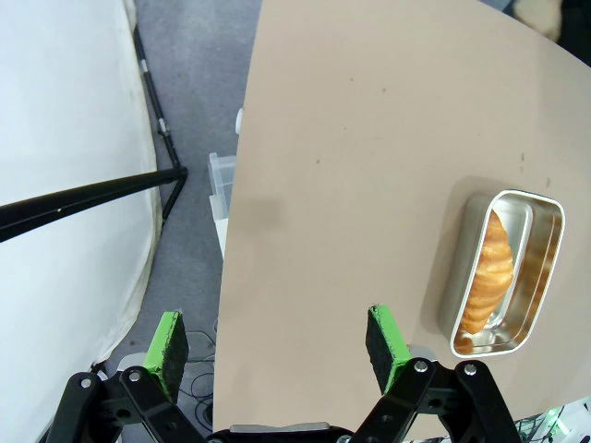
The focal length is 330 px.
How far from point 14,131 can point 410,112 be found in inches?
27.22

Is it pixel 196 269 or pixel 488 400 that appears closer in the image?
pixel 488 400

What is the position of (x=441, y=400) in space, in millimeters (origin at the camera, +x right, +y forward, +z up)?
(48, 93, -57)

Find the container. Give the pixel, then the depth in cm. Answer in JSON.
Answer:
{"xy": [545, 268], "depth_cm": 30.9}

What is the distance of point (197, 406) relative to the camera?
1.325 meters

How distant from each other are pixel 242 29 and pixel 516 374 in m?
1.264

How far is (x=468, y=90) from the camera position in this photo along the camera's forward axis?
0.300 meters

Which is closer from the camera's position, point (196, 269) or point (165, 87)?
point (165, 87)

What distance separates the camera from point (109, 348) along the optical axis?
1.180m

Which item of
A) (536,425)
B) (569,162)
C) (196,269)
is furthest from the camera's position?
(196,269)

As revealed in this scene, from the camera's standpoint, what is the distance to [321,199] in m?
0.315

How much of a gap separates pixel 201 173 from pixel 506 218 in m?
1.028

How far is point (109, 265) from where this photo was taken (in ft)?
3.018

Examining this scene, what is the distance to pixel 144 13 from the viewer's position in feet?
3.281

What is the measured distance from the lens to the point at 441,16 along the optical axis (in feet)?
0.913

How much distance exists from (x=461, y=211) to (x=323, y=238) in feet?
0.503

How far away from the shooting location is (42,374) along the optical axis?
26.99 inches

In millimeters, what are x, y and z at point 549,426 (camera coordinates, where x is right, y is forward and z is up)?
(737, 635, -582)
